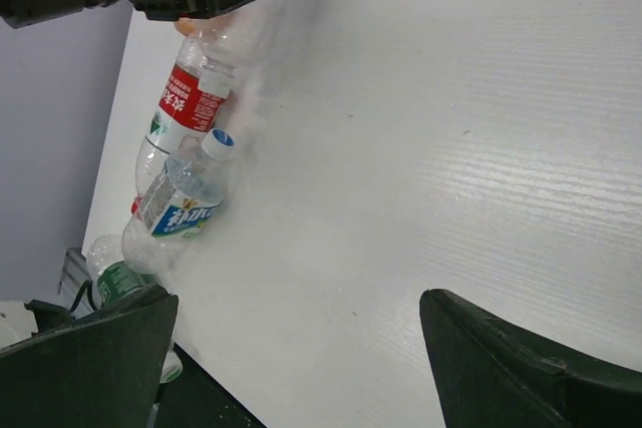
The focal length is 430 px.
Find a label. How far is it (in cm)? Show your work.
Position in the image: (193, 97)
Edges: (170, 151), (205, 71)
Apparent size = sqrt((205 - 170)**2 + (151 - 71)**2) = 87 px
Actual size ~ 9.5 cm
Depth = focal length * actual size / apparent size = 430 * 9.5 / 87 = 47.0 cm
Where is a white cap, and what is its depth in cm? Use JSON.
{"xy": [217, 144], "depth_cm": 43.5}
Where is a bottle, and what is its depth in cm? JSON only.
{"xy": [116, 280], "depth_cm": 54.2}
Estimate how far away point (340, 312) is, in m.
0.368
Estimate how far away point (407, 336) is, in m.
0.324
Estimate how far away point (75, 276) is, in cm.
75.9
